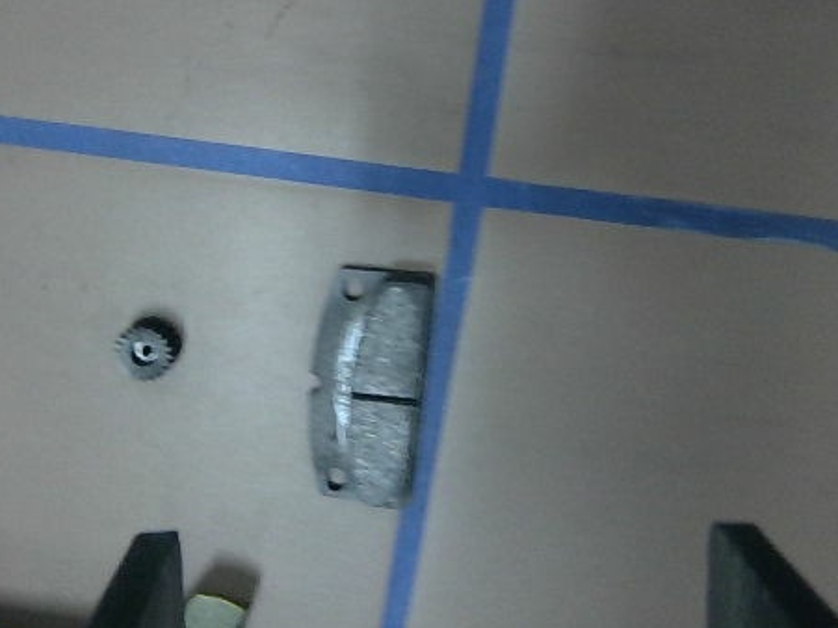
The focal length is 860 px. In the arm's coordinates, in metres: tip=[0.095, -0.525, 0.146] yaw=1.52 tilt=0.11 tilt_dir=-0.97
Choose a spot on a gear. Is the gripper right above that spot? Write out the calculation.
Gear: pixel (151, 344)
Where the gripper would land: (447, 325)
Gap right in the image ~ -0.105 m
Gap up in the image ~ -0.005 m
Image right, in the arm's axes = (cos(yaw), sin(yaw)) = (cos(1.52), sin(1.52)) = (0.051, 0.999)
Image up, in the arm's axes = (-sin(yaw), cos(yaw)) = (-0.999, 0.051)
Move = gap right * image right + gap up * image up = -0.105 * (0.051, 0.999) + (-0.005) * (-0.999, 0.051) = (0.000, -0.105) m
New position = tip + move = (0.095, -0.525) + (0.000, -0.105) = (0.095, -0.630) m
Length of the move = sqrt(0.000**2 + (-0.105)**2) = 0.105 m
Lined up (within 0.02 m)? 0.105 >= 0.02, so no
